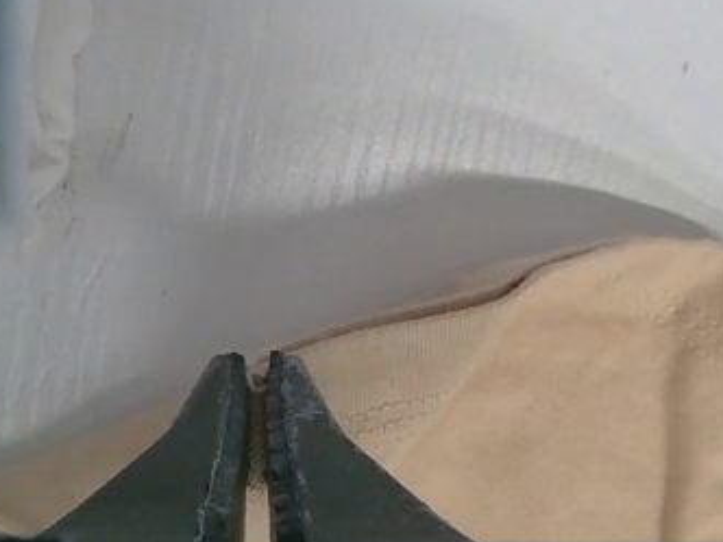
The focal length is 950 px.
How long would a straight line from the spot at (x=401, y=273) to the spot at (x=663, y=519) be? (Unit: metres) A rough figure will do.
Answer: Taking depth into account, the spot at (x=401, y=273) and the spot at (x=663, y=519) are 0.09 metres apart.
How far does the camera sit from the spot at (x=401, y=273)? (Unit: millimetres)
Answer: From where the picture was taken, the spot at (x=401, y=273) is about 203 millimetres away.
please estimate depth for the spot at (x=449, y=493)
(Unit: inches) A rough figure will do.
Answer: From the viewpoint of this photo, the spot at (x=449, y=493) is 8 inches away.
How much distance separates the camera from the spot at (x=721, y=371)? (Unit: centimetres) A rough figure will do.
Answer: From the viewpoint of this photo, the spot at (x=721, y=371) is 21 centimetres away.
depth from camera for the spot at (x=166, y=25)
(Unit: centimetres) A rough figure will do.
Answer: In this image, the depth of the spot at (x=166, y=25) is roughly 18 centimetres.
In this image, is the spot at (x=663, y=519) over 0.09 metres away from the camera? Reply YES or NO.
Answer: YES
